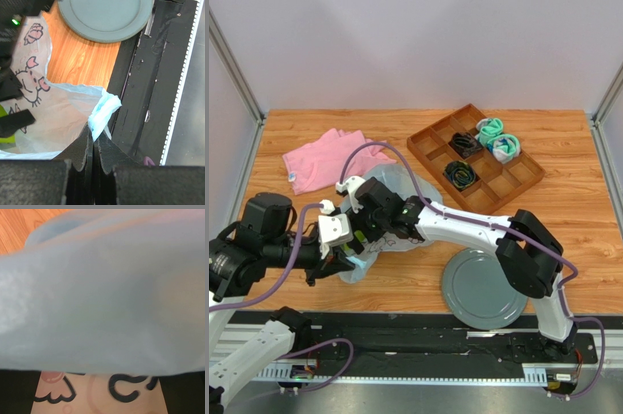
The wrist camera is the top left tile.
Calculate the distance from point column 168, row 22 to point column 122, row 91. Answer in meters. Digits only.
0.203
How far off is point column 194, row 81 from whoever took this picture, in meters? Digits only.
0.438
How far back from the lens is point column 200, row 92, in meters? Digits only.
0.436
